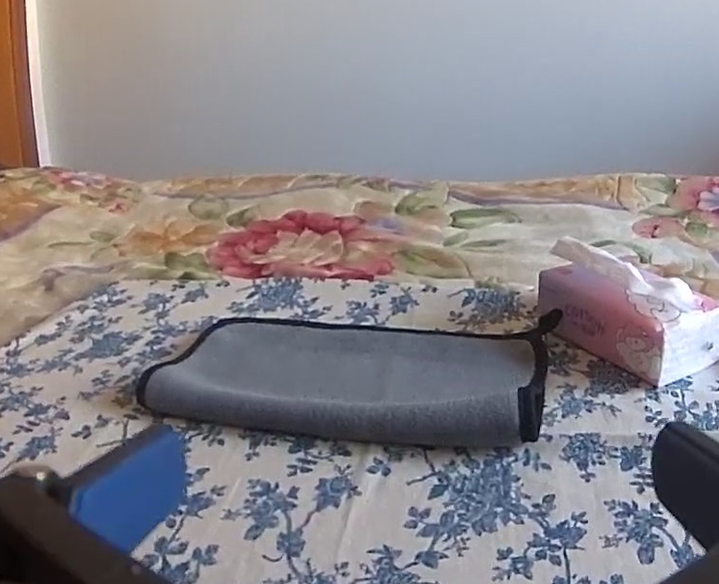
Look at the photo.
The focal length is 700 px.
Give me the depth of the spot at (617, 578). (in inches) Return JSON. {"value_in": 13.6}
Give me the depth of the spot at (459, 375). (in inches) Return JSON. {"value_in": 21.7}
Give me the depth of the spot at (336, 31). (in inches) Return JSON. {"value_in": 71.8}
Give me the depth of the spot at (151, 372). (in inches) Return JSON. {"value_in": 20.9}
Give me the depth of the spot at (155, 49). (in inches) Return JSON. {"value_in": 77.0}
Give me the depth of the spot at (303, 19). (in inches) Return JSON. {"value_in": 72.0}
